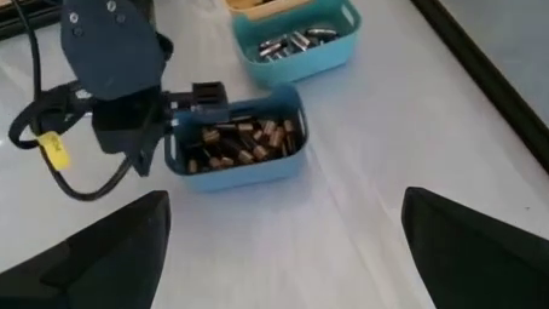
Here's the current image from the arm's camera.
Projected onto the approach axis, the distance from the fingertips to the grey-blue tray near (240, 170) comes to 11.0 in.
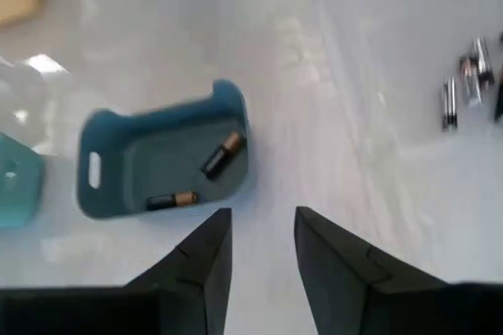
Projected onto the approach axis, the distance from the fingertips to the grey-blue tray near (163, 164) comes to 8.0 in.
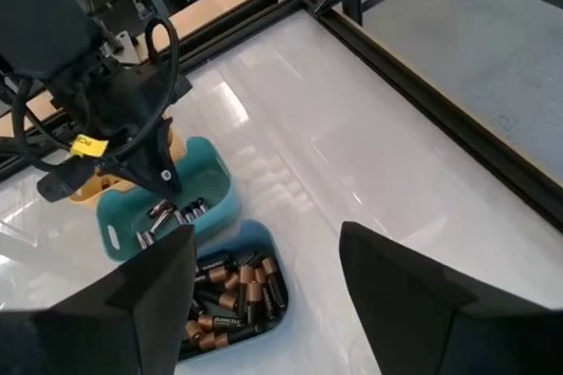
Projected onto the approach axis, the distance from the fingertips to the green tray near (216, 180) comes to 11.9 in.
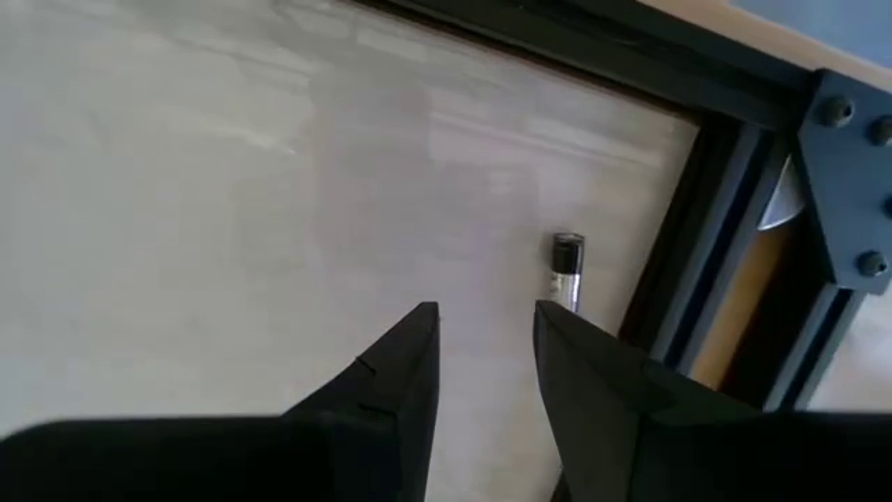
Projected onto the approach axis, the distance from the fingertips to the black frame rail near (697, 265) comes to 1.8 in.
